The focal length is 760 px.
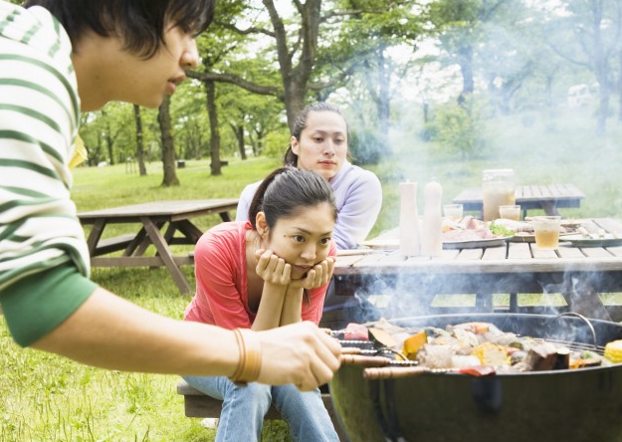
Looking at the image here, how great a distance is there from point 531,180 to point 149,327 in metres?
12.9

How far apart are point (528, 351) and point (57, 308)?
1.19 metres

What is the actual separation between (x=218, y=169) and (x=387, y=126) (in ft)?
19.0

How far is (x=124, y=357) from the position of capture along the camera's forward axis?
3.42 feet

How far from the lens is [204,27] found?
1.40 m

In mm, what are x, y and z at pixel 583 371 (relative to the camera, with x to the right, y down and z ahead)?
(554, 307, 1560)

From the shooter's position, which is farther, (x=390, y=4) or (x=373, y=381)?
(x=390, y=4)

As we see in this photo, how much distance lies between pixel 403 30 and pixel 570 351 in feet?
41.7

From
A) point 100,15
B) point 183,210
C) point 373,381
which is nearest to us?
point 100,15

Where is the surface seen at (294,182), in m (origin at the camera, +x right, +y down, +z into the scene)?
(-0.06, -0.13, 2.63)

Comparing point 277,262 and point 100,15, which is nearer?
point 100,15

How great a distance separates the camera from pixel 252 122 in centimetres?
3578

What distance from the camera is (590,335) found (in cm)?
222

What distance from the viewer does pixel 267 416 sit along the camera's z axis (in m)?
2.71

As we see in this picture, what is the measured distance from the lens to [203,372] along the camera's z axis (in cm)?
115

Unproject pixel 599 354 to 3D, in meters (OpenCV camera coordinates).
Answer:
(0.80, 0.37, 2.13)

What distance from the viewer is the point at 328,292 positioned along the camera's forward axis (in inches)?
139

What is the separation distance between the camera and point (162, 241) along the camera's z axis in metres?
6.73

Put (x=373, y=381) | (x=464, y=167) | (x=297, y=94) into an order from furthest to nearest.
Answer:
1. (x=464, y=167)
2. (x=297, y=94)
3. (x=373, y=381)

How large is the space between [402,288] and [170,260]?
364 centimetres

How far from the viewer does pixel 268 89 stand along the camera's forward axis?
46.2ft

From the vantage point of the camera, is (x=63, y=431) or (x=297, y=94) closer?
(x=63, y=431)

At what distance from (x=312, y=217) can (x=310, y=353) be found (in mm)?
1350
